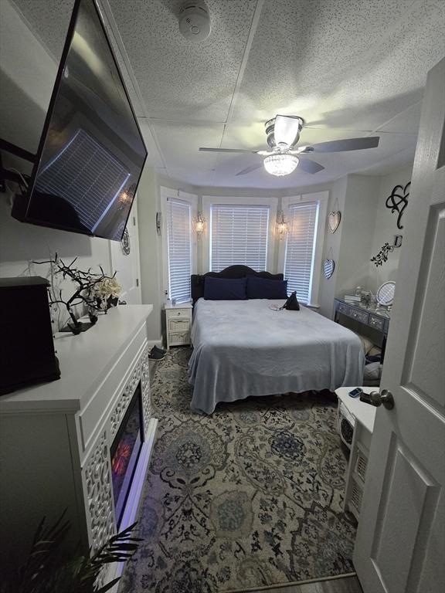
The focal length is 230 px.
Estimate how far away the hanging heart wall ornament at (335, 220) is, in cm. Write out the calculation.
Opposite edges: (334, 210), (334, 233)
Real size ~ 35.0 cm
Size in the image = 233 - 210 = 23 px
Distance = focal length * real size / size in the image = 230 * 35.0 / 23 = 350.0 cm
